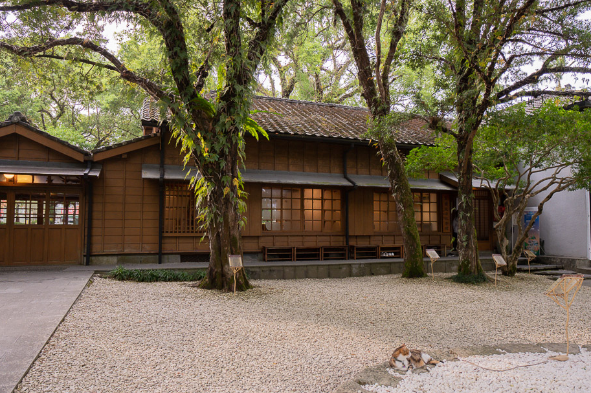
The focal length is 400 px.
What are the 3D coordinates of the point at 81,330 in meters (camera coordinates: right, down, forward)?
(-2.43, 1.53, 4.63)

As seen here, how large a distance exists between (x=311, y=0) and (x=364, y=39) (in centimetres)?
162

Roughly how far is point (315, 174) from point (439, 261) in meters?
4.31

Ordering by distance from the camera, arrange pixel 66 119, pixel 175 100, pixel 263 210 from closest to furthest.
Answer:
1. pixel 175 100
2. pixel 263 210
3. pixel 66 119

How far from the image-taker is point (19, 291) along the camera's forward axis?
6655 mm

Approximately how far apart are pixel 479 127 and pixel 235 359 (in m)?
7.54

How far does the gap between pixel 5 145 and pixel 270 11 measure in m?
7.03

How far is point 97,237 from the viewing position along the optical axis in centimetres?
1013

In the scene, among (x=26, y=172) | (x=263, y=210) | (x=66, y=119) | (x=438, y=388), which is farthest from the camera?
(x=66, y=119)

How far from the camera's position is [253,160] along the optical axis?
11309 millimetres

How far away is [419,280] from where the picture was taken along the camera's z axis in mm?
9137

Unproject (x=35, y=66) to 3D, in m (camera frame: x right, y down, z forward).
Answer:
(-5.37, -2.69, 8.69)

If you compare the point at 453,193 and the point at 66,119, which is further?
the point at 66,119

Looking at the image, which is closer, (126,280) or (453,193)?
(126,280)

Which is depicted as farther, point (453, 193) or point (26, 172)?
point (453, 193)

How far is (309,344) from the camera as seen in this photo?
4266 millimetres

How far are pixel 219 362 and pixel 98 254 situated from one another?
303 inches

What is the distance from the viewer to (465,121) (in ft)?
27.1

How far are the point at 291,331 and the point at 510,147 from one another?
646 centimetres

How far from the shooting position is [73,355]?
380 centimetres

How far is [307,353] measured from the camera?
392cm

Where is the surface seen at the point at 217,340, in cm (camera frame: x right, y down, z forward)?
(-85, 159, 440)

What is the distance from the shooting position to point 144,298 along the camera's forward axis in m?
6.61
